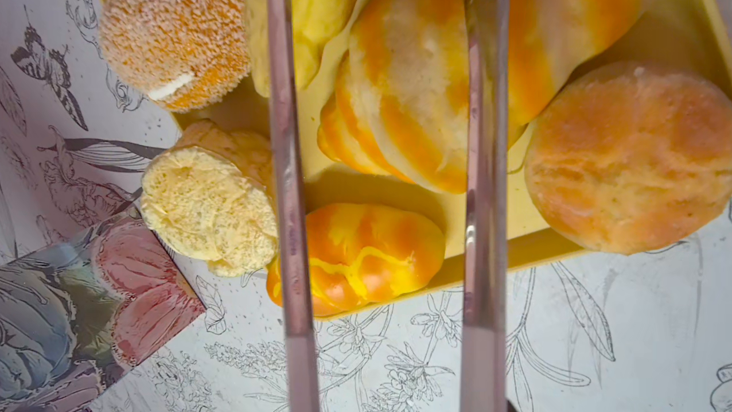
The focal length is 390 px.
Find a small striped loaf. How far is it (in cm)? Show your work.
Location: (369, 251)
Opposite edges: (372, 205), (380, 302)
Size in pixels = √((380 - 372)² + (302 - 205)²) = 97 px
Real size ≈ 4.9 cm
Depth = focal length × real size / size in pixels = 390 × 4.9 / 97 = 19.7 cm
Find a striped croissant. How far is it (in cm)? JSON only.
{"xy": [416, 103], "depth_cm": 13.9}
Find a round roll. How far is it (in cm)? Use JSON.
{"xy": [631, 156], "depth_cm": 12.4}
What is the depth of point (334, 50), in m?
0.20
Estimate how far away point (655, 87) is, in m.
0.12
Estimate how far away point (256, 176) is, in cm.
20.5
